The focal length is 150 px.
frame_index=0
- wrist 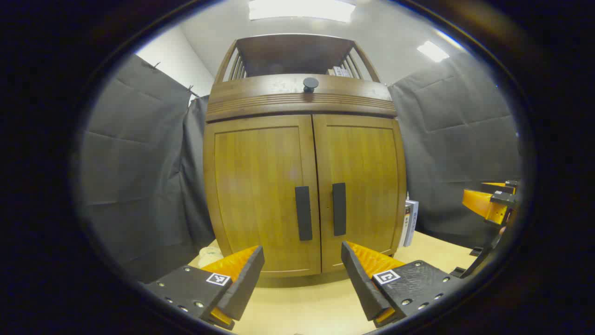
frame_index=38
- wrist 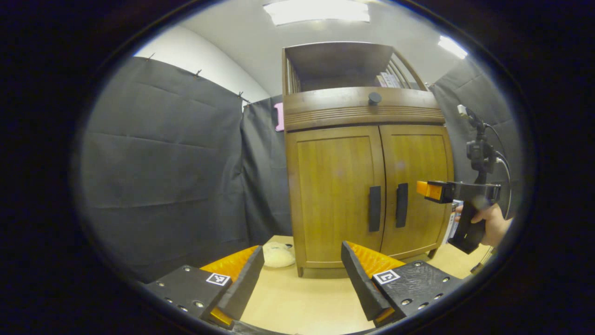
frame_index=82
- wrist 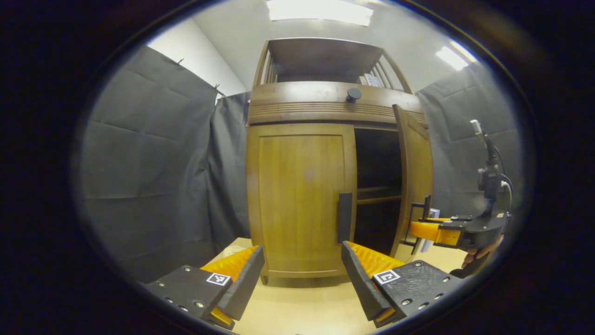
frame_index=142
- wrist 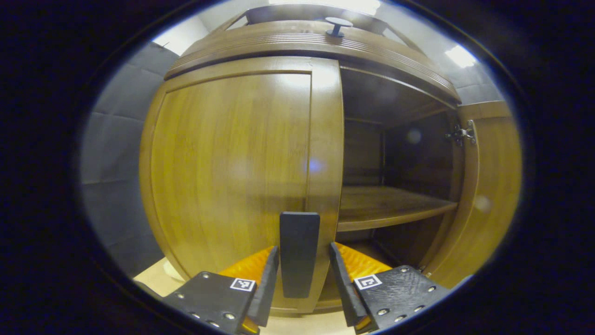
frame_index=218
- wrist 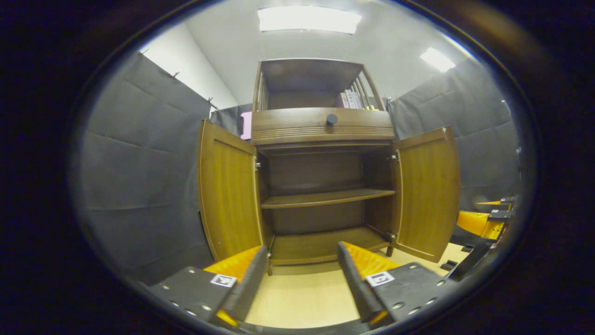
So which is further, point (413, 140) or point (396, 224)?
Point (396, 224)
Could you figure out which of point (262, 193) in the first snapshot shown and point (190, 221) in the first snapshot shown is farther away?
Point (190, 221) in the first snapshot shown
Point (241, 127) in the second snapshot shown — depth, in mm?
Roughly 1320 millimeters
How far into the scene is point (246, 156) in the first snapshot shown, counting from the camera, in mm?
Roughly 289 millimeters
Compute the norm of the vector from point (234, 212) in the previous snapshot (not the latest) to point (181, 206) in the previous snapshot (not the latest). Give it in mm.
Roughly 68 millimeters
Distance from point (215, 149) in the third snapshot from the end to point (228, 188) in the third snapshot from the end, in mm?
Roughly 390 millimeters
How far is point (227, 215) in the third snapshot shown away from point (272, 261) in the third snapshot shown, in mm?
Roughly 855 millimeters
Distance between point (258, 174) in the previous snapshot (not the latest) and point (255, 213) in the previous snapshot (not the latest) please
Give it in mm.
Roughly 37 millimeters
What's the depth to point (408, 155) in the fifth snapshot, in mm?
Roughly 459 millimeters
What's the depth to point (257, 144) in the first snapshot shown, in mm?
Roughly 290 millimeters
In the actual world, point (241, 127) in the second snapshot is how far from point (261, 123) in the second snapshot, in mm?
Roughly 220 millimeters
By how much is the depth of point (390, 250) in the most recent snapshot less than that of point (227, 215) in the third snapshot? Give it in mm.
505 millimeters
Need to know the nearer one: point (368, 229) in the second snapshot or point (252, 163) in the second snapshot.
Point (368, 229) in the second snapshot
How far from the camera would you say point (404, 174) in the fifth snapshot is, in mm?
Roughly 493 millimeters
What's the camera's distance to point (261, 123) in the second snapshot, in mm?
Roughly 1273 millimeters
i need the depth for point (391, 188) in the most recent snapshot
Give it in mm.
Roughly 570 millimeters
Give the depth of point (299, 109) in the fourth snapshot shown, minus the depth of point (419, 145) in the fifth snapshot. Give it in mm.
-286 millimeters
